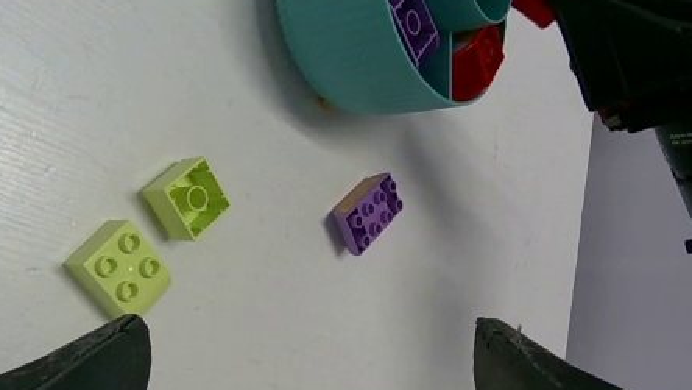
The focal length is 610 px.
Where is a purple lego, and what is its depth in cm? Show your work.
Pixel: (371, 205)
Edge pixels: (350, 193), (384, 226)
Size in the image = √((384 − 350)² + (226 − 193)²) = 47 px
Actual size ≈ 3.4 cm
Depth = focal length × actual size ÷ size in the image = 610 × 3.4 ÷ 47 = 44.1 cm
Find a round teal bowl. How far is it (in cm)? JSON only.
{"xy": [337, 25], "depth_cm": 33.6}
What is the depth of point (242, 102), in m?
0.36
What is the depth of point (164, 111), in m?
0.32
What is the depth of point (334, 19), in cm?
33.5
